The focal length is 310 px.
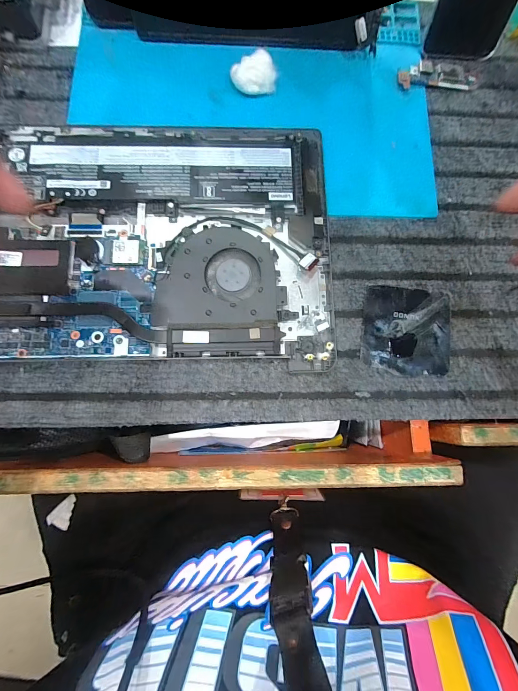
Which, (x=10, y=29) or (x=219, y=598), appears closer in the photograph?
(x=219, y=598)

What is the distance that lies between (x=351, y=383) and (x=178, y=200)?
0.219 metres

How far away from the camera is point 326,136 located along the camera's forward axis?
30.0 cm

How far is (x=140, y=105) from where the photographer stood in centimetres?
30.1

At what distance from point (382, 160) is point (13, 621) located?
61.70 inches

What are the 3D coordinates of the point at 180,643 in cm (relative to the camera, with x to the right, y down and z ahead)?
(-5.2, 19.9, 20.6)

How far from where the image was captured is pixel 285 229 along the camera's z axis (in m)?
0.276

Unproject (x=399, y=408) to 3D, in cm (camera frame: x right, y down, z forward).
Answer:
(11.8, 5.3, 26.0)

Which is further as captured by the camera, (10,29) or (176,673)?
(10,29)

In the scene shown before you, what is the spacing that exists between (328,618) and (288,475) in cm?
11.3

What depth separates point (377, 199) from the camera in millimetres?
292

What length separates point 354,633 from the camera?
0.233m

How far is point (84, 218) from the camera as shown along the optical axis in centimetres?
26.8

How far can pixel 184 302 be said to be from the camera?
25.8 centimetres

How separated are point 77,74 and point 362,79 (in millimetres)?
281

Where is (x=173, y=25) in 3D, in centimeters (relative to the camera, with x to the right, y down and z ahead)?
(-8.4, -31.6, 30.5)

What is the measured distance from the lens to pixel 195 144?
0.938 ft

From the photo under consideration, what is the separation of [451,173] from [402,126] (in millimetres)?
67

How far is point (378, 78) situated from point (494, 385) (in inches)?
12.53

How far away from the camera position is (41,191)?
266 millimetres

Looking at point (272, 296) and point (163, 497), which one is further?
point (163, 497)

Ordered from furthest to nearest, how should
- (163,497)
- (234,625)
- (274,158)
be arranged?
(163,497) > (274,158) > (234,625)

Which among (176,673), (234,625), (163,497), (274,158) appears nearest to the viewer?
(176,673)
